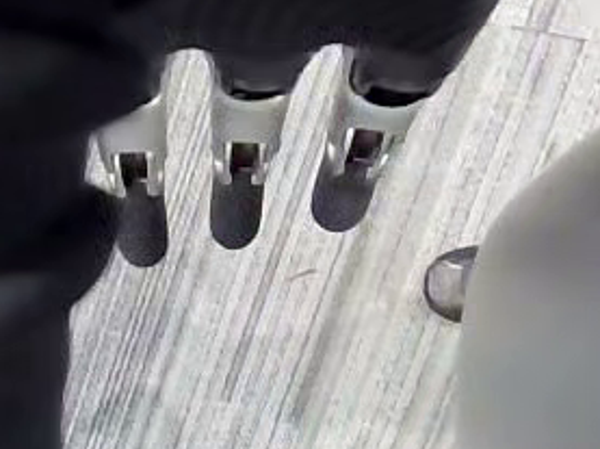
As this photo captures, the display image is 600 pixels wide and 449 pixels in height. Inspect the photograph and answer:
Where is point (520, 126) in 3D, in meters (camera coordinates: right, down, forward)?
(0.181, -0.078, 0.587)

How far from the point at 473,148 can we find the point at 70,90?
0.570 metres

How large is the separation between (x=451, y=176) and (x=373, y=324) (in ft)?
0.467

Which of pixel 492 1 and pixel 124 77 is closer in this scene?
pixel 124 77

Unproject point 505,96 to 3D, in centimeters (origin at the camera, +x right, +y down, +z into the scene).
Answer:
(17.0, -10.4, 59.3)

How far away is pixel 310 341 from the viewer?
0.588 meters

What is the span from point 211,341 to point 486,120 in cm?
30.8

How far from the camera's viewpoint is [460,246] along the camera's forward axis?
0.580 m

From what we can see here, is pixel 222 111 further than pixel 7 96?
Yes

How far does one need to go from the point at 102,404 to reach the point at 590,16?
1.790 feet

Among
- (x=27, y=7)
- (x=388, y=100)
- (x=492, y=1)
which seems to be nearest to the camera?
(x=27, y=7)

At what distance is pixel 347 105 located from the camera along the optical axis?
0.483 feet

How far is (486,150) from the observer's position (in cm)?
58.9

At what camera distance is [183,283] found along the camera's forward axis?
0.617 metres

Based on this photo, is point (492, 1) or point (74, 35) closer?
point (74, 35)

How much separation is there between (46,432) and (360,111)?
0.341 ft

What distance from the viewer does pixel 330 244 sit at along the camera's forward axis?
1.967 feet

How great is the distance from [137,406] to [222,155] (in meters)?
0.501

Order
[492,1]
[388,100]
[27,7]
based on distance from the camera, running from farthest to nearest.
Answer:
[388,100], [492,1], [27,7]

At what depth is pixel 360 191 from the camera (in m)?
0.189

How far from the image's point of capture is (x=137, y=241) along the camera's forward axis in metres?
0.160

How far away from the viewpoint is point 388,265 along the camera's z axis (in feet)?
1.928

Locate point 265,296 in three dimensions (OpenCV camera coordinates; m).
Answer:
(-0.032, 0.067, 0.602)
